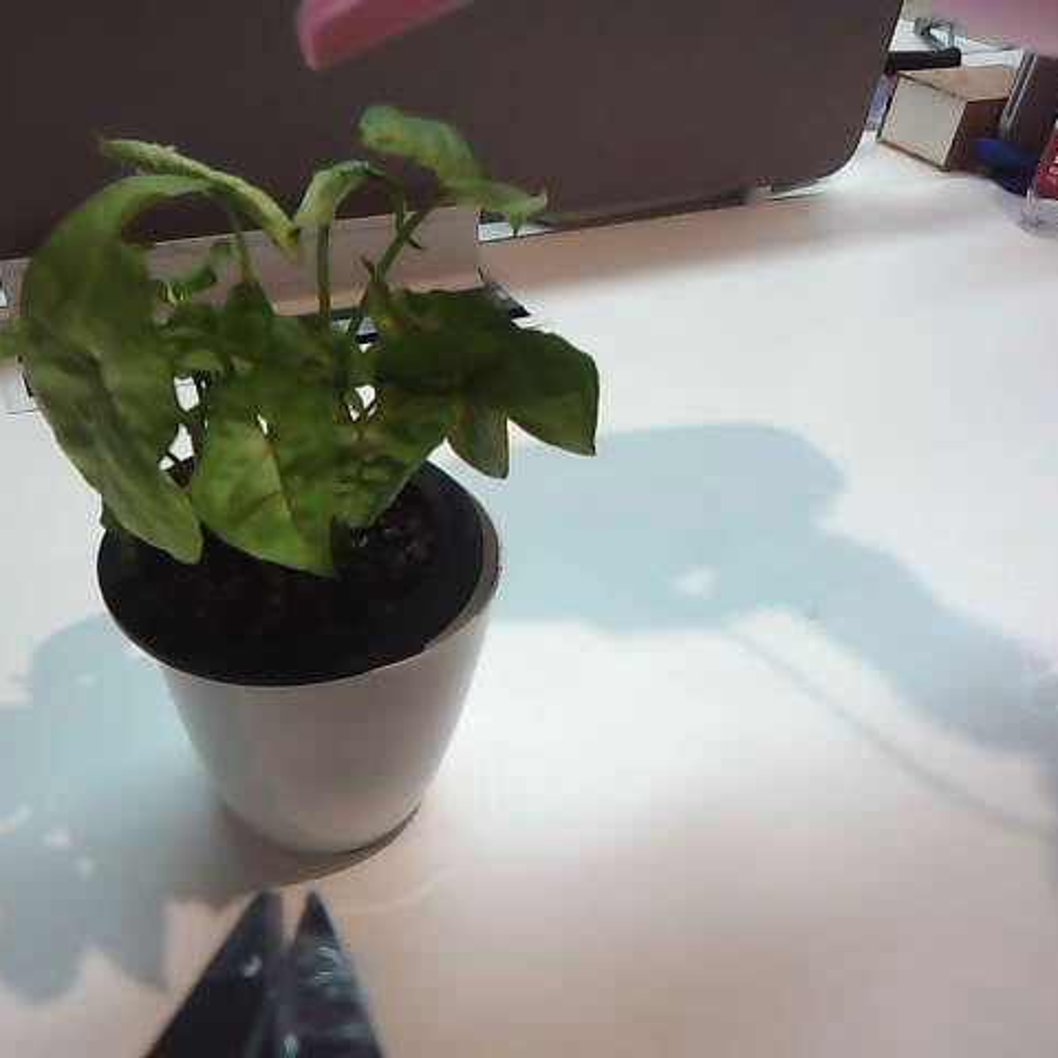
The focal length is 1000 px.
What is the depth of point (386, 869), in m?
0.395
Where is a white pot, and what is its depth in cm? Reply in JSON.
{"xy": [327, 765], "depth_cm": 34.1}
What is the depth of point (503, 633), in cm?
50.2
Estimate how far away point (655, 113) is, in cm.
87.0
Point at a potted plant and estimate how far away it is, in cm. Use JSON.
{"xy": [327, 424], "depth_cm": 24.9}
